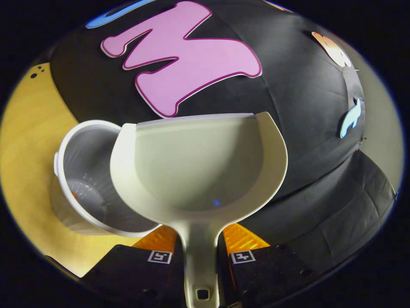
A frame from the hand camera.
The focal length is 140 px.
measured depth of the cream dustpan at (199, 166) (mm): 151
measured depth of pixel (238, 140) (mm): 159
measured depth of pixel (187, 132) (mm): 163
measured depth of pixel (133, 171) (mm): 147
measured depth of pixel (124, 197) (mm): 102
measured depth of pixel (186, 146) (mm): 158
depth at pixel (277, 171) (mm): 124
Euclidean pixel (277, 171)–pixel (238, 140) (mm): 61
